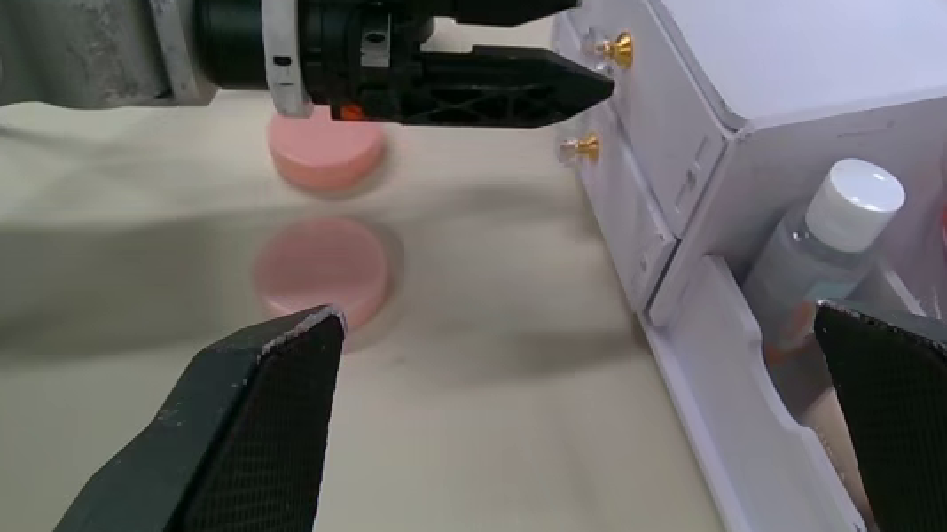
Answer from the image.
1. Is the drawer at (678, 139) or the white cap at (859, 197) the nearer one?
The white cap.
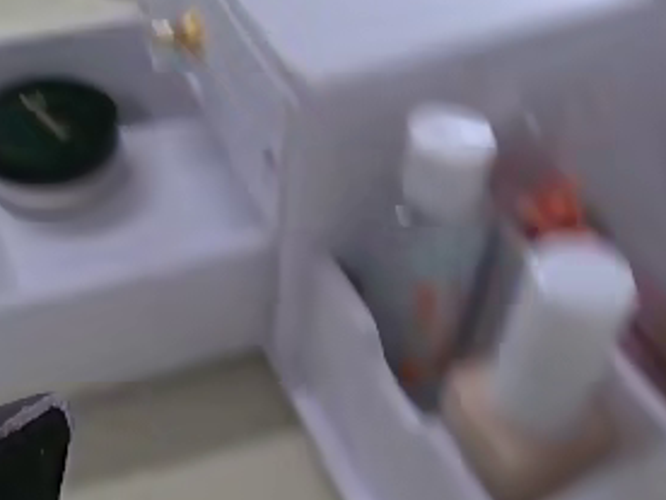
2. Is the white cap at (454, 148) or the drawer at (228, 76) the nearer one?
The white cap.
